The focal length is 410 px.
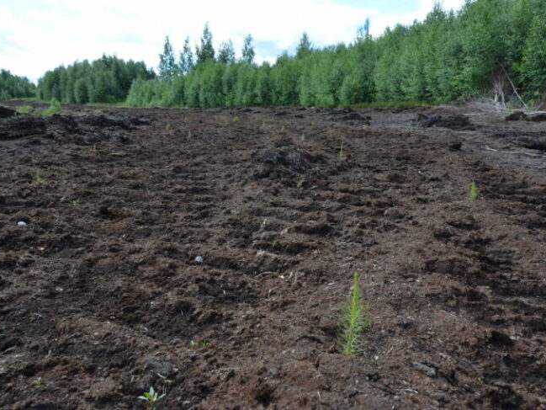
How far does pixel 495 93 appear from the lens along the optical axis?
16262 mm

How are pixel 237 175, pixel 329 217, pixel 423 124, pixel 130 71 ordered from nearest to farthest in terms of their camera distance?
pixel 329 217, pixel 237 175, pixel 423 124, pixel 130 71

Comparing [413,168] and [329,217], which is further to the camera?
[413,168]

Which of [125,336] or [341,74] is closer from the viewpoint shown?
[125,336]

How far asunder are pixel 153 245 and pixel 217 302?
0.99 m

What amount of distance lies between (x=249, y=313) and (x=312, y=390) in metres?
0.81

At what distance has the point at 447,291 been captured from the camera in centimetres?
252

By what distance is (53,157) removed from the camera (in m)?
6.02

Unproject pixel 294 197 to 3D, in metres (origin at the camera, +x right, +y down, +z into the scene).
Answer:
(0.24, -0.08, 4.51)

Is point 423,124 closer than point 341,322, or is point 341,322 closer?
point 341,322

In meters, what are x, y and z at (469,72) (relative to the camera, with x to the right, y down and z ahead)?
(7.91, -5.33, 16.52)

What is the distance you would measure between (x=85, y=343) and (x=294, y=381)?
3.64 feet

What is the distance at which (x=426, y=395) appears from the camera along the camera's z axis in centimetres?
164

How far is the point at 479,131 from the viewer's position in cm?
912

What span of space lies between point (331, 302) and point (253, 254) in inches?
36.4

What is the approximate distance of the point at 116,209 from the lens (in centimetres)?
405

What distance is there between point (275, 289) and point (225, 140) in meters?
6.03

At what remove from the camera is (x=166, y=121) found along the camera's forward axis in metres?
12.3

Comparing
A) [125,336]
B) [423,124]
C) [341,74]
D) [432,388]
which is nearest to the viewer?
[432,388]

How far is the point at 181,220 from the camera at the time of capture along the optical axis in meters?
3.88

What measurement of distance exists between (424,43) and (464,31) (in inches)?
107

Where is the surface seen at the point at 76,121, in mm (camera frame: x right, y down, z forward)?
(-4586, -1949, 9493)

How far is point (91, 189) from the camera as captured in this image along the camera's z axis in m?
4.64
